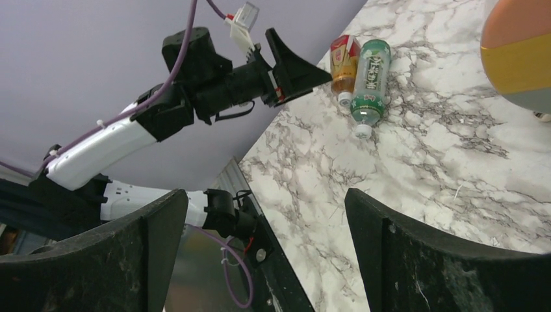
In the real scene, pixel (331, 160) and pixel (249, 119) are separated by 0.35m, point to point.
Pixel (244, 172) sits 0.84m from the camera.
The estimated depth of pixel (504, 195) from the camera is 0.37m.
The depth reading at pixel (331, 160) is 0.61m.
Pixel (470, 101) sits 0.45m from the camera.
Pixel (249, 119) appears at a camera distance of 0.87m.
